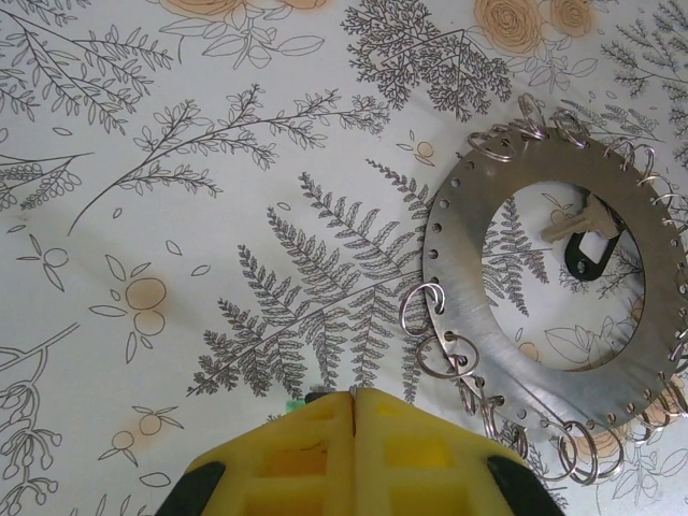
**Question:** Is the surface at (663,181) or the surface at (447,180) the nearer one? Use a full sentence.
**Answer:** Between the surface at (663,181) and the surface at (447,180), the one closer to the camera is the surface at (447,180).

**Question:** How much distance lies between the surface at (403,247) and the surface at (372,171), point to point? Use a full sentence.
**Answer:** The direct distance between the surface at (403,247) and the surface at (372,171) works out to 0.034 m.

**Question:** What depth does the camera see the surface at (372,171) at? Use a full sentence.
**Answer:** Seen from the camera, the surface at (372,171) lies at a depth of 0.174 m.

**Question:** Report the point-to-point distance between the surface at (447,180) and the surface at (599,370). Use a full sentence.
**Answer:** In the real scene, the surface at (447,180) and the surface at (599,370) are separated by 0.110 m, point to point.

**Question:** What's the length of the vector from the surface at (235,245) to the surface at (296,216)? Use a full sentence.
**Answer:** In the real scene, the surface at (235,245) and the surface at (296,216) are separated by 0.025 m, point to point.

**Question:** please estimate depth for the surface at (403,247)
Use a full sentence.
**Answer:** The estimated depth of the surface at (403,247) from the camera is 0.173 m.

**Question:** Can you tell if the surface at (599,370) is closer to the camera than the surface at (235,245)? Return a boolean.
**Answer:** false

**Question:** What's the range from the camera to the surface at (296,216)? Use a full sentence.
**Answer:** Looking through the camera, the surface at (296,216) is about 0.162 m away.

